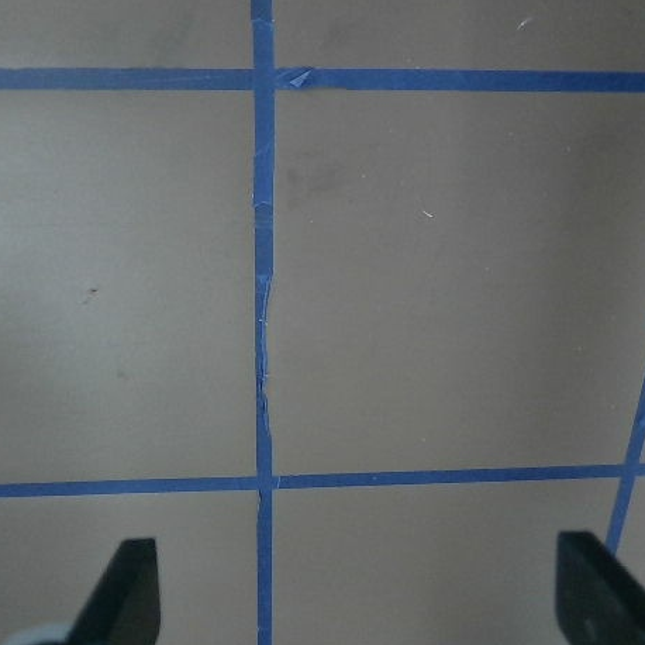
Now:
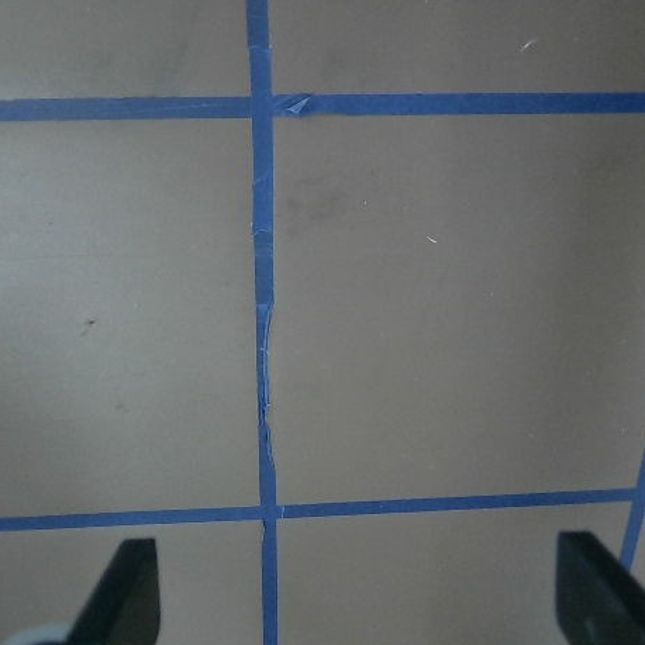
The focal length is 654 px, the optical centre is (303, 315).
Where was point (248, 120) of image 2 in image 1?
[250, 92]
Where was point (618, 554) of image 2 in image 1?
[607, 532]
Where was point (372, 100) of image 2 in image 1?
[372, 75]
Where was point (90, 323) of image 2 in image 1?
[93, 291]
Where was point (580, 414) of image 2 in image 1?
[571, 390]
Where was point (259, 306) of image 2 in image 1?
[259, 277]
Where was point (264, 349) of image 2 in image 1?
[262, 320]
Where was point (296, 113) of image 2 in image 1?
[297, 86]
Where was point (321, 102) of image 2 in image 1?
[322, 76]
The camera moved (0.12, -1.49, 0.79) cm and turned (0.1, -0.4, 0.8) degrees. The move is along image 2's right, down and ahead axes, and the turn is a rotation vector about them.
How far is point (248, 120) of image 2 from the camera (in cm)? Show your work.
In image 1: (250, 92)
Lens distortion: small
Without the rotation = (250, 92) rotated by (-0.1, 0.4, -0.8) degrees = (252, 94)
Shift in y = 94 - 120 = -26 px
Pixels from centre = 94 - 315 = -221 px
Depth = (focal length × move down - pixels from centre × move ahead) / shift = (654 × (-1.49) - (-221) × 0.79) / (-26) = (-974.46 - (-174.59)) / (-26) = -799.87 / (-26) = 30.8 cm
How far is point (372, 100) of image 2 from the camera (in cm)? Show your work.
In image 1: (372, 75)
Lens distortion: small
Without the rotation = (372, 75) rotated by (-0.1, 0.4, -0.8) degrees = (373, 75)
Shift in y = 75 - 100 = -25 px
Pixels from centre = 75 - 315 = -240 px
Depth = (focal length × move down - pixels from centre × move ahead) / shift = (654 × (-1.49) - (-240) × 0.79) / (-25) = (-974.46 - (-189.6)) / (-25) = -784.86 / (-25) = 31.4 cm
